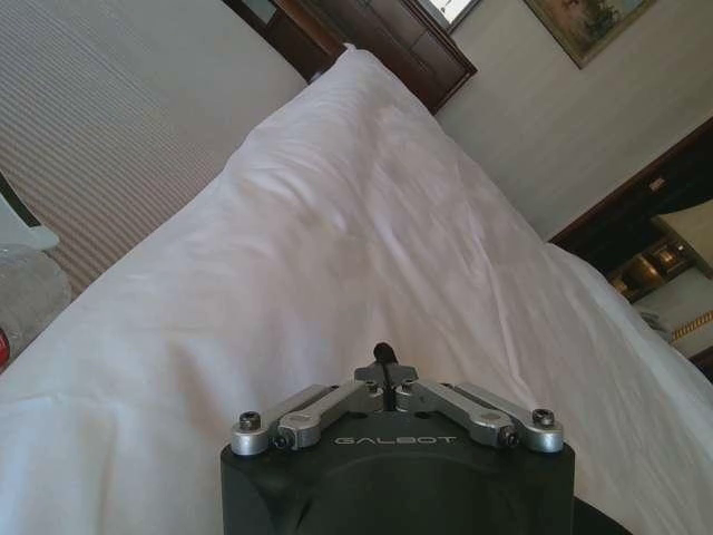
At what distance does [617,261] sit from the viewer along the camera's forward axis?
3373 millimetres

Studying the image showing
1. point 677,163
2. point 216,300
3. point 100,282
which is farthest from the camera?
point 677,163

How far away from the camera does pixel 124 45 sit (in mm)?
683

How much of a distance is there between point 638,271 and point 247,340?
9.004ft

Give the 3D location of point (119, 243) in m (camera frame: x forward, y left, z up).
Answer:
(0.427, 0.234, 0.030)

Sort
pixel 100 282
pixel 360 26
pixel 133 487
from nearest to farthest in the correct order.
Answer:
1. pixel 133 487
2. pixel 100 282
3. pixel 360 26

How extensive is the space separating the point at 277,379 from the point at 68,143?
16.10 inches

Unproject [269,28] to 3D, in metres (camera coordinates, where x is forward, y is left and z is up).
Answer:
(2.706, 0.560, 1.520)

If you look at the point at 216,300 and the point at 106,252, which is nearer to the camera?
the point at 216,300

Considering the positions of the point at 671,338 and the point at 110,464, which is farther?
the point at 671,338

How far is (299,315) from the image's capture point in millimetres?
257

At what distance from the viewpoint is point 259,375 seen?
0.213 m

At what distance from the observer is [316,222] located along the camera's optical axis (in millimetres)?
357

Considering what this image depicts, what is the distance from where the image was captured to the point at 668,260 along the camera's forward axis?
2388 millimetres

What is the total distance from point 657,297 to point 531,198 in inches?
52.19

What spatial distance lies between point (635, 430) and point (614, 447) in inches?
6.63

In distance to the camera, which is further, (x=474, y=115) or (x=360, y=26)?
(x=474, y=115)

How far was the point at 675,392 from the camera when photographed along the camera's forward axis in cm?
110.2

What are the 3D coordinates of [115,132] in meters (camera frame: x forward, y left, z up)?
(0.530, 0.297, 0.172)

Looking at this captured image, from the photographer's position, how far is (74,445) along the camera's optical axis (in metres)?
0.150

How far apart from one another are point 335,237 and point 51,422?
23.5 cm

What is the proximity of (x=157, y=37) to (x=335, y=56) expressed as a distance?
0.729 meters

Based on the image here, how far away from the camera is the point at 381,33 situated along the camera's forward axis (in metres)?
2.666
